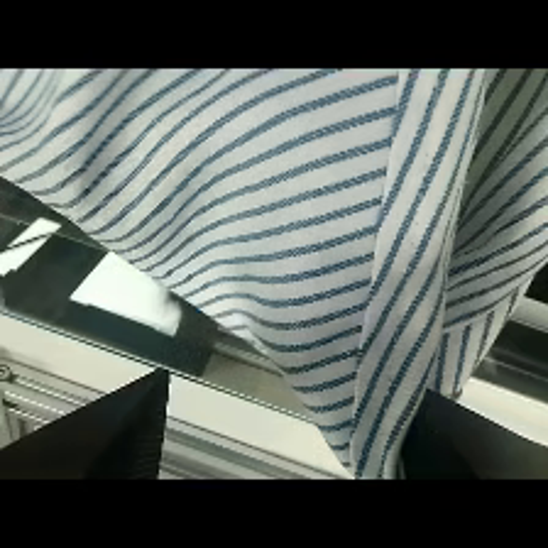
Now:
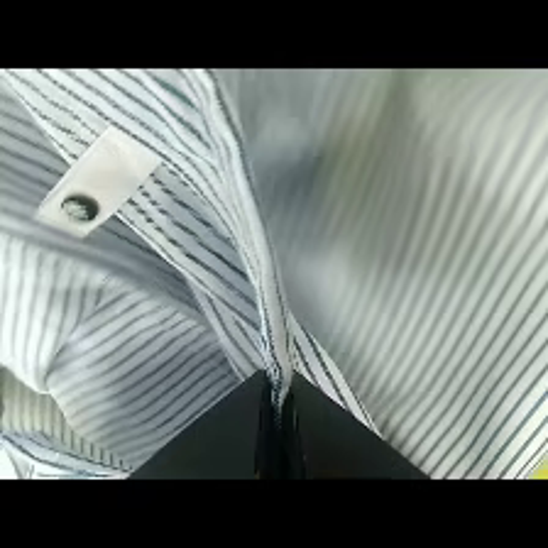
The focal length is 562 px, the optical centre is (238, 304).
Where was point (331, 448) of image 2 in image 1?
on the gripper
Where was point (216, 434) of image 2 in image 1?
on the gripper
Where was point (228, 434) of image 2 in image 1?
on the gripper
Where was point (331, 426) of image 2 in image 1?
on the gripper
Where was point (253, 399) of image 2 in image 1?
on the gripper
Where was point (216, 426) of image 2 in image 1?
on the gripper
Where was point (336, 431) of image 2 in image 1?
on the gripper
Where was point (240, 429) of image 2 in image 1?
on the gripper
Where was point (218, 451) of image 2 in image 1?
on the gripper
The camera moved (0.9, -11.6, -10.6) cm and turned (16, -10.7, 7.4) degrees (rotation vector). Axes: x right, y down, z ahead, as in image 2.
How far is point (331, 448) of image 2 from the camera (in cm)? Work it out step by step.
Match in image 1: it moves with the camera, so can't triangulate
Depth ≈ 11.3 cm
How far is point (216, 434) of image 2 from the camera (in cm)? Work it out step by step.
Match in image 1: it moves with the camera, so can't triangulate
Depth ≈ 11.9 cm
